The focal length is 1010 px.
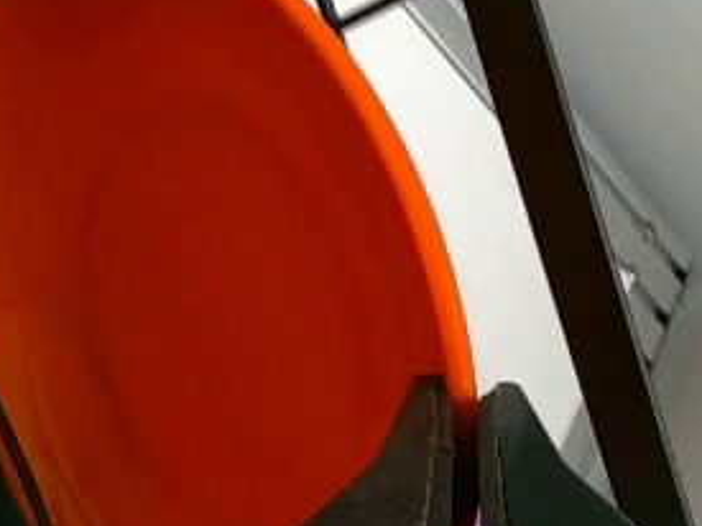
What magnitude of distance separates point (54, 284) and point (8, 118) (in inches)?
1.43

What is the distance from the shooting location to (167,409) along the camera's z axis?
209 millimetres

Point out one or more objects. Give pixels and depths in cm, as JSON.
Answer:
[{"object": "plate", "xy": [174, 254], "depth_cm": 20.0}]

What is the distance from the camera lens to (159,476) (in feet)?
0.703

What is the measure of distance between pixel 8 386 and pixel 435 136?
21.8cm

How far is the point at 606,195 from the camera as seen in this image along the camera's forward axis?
0.493 meters

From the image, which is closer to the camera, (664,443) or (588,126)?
(664,443)

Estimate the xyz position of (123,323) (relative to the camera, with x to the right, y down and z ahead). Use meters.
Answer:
(-0.046, 0.012, 0.215)

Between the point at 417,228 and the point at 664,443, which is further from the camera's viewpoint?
the point at 664,443

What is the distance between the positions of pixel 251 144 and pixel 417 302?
50 mm

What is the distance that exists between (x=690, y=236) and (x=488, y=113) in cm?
15.9

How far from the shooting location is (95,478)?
22.4 cm

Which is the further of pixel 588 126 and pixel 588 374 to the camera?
pixel 588 126

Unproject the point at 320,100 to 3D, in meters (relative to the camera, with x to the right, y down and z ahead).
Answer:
(-0.004, -0.025, 0.159)

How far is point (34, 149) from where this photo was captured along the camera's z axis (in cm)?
21.9

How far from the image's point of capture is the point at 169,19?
182mm

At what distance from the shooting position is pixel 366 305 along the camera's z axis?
166 mm

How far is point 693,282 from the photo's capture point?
0.527 meters
